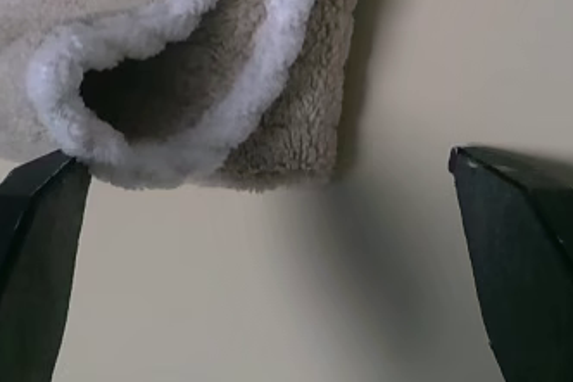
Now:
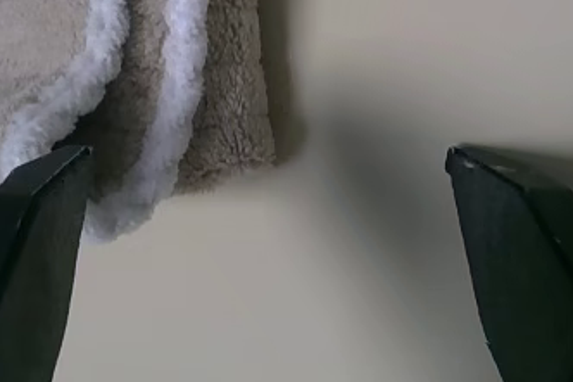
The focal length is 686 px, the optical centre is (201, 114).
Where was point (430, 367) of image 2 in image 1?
out of view
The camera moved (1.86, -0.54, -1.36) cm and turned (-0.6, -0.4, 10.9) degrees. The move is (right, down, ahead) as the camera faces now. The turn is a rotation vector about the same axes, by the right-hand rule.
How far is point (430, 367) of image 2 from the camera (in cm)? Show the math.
Same point in image 1: out of view, so can't triangulate
Estimated depth ≈ 13.2 cm
